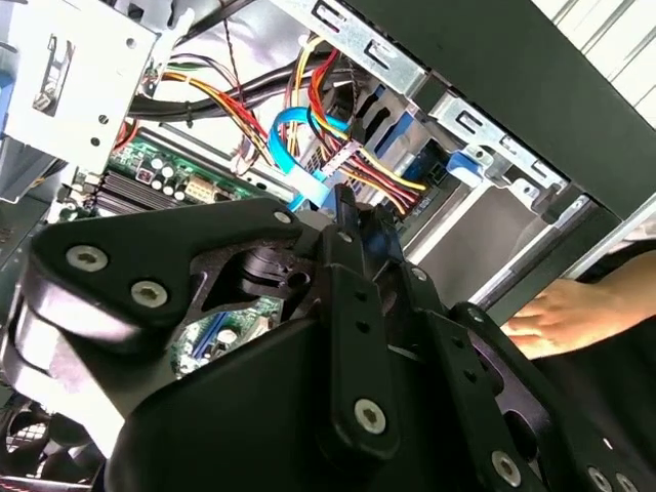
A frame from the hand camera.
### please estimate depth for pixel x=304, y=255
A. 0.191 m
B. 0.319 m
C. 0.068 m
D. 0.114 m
D. 0.114 m

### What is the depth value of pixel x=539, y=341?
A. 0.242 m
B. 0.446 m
B. 0.446 m

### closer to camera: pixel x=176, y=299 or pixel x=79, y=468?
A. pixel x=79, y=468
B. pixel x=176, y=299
B. pixel x=176, y=299

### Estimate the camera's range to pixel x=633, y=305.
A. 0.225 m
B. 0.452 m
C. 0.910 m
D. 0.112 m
B. 0.452 m

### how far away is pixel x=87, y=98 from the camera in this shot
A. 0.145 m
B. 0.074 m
A. 0.145 m

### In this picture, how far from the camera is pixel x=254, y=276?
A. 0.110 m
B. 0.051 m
A. 0.110 m

